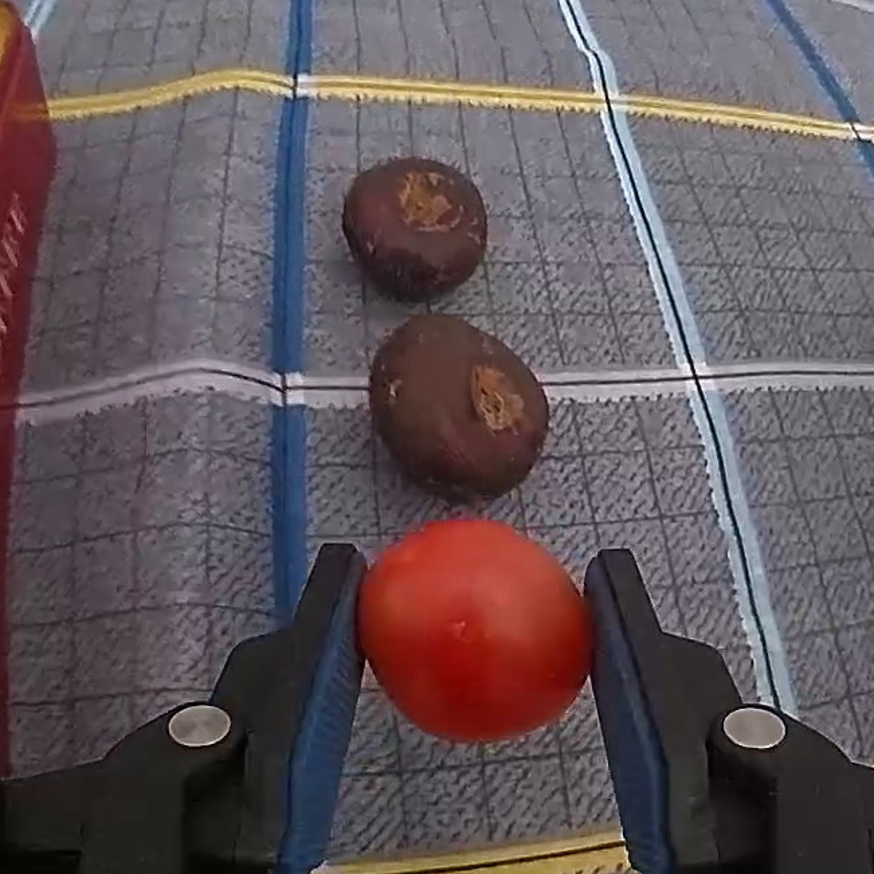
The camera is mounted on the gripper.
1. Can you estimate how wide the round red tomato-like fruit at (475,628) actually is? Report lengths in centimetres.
2.9 centimetres or so.
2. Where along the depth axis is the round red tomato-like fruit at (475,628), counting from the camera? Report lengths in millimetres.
97 millimetres.
